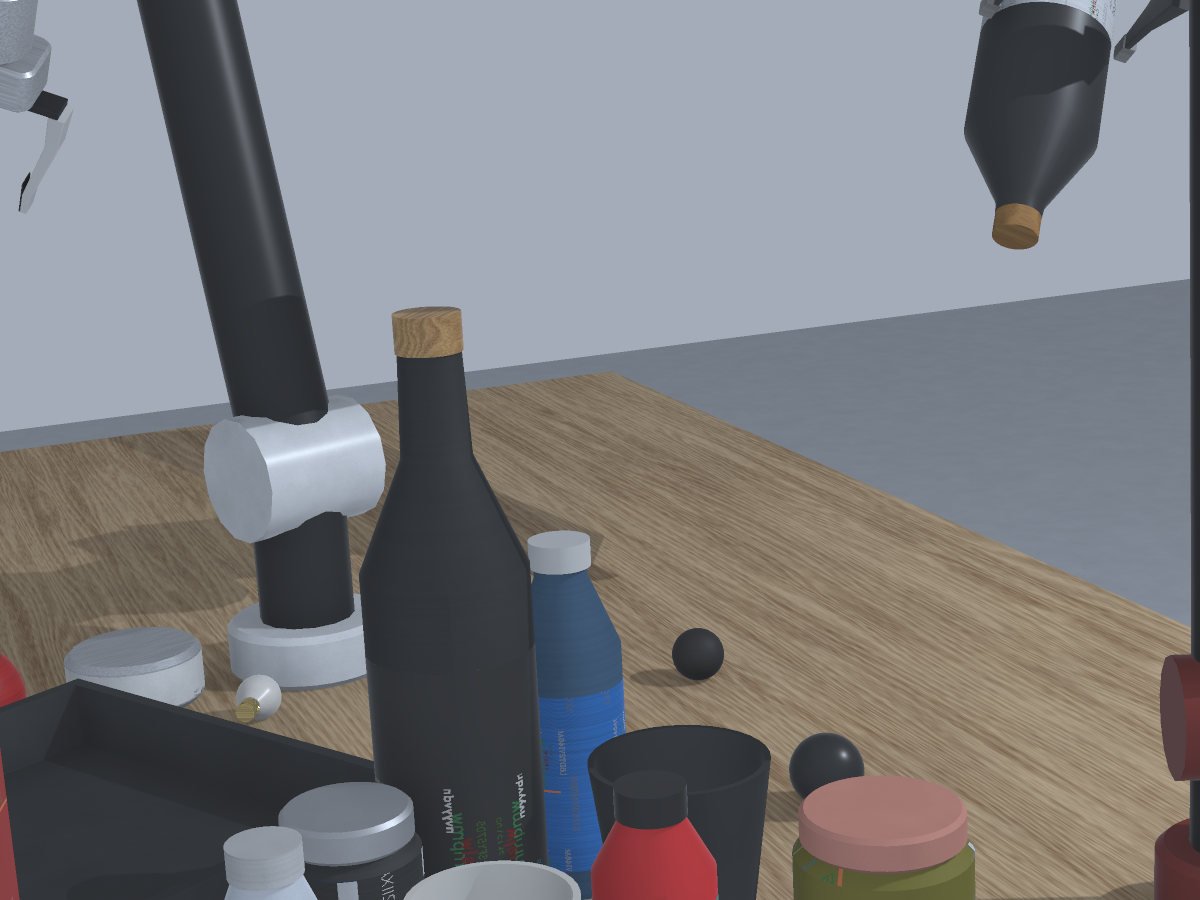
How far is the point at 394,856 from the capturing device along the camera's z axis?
0.872 m

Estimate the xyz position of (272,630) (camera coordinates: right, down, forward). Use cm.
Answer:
(-20.9, 11.5, 133.5)

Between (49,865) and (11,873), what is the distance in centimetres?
29.1

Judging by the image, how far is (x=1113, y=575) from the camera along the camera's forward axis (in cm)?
374.1

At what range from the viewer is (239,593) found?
5.034 feet

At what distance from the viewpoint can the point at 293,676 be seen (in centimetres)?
131.9

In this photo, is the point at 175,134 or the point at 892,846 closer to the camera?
the point at 892,846

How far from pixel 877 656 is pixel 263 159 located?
19.73 inches

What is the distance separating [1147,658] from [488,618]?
1.855 feet

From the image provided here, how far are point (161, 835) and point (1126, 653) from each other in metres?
0.605

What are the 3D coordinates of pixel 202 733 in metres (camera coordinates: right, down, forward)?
(-0.223, 0.159, 1.170)

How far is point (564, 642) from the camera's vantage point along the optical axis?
989mm

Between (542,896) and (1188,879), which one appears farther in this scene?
(1188,879)

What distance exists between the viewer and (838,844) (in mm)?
840

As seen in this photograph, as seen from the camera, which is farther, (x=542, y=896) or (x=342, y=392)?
(x=342, y=392)

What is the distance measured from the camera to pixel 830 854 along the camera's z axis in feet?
2.770

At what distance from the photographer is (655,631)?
4.601 ft
